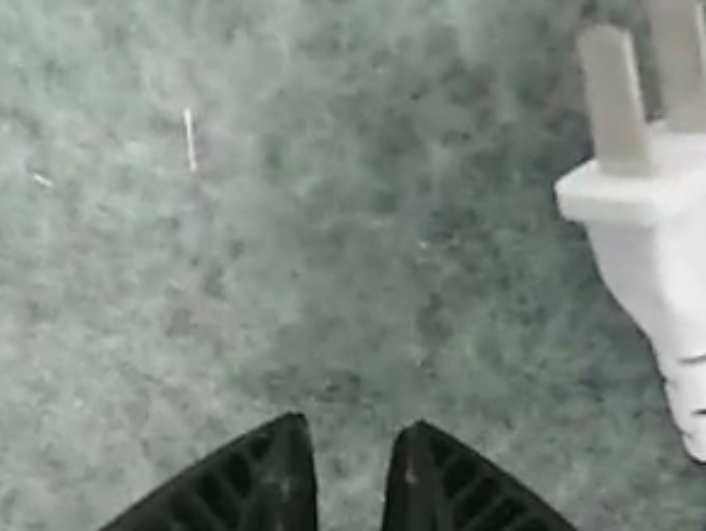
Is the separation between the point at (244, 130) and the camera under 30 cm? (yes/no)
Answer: Yes
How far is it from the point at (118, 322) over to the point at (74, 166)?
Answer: 1.9 cm
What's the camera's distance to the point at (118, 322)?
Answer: 13.3 cm
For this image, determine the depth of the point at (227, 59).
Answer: 12.8 cm
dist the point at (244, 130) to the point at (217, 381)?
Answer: 3.0 cm
